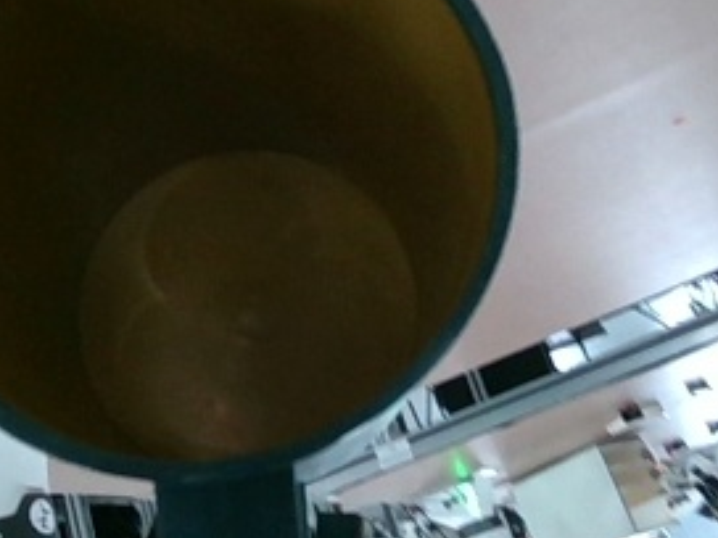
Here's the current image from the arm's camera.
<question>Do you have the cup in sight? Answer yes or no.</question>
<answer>yes</answer>
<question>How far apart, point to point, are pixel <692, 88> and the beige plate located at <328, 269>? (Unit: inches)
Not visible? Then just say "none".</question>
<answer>none</answer>
